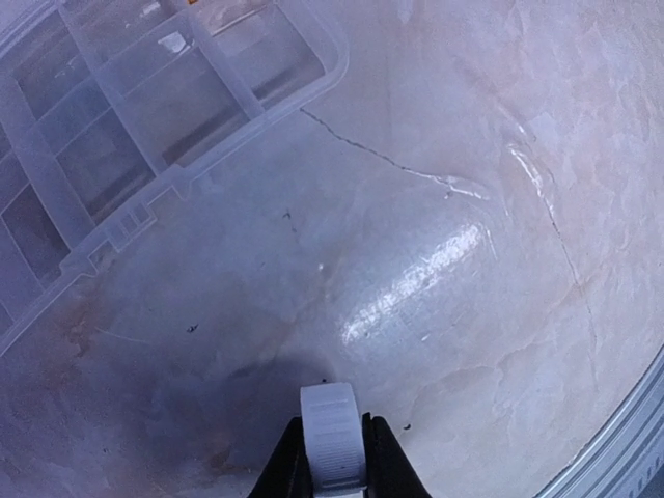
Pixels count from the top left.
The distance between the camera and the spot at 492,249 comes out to 0.108 m.
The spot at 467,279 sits 0.107 m from the camera.
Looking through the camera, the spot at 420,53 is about 0.097 m away.
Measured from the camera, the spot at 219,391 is 0.093 m away.
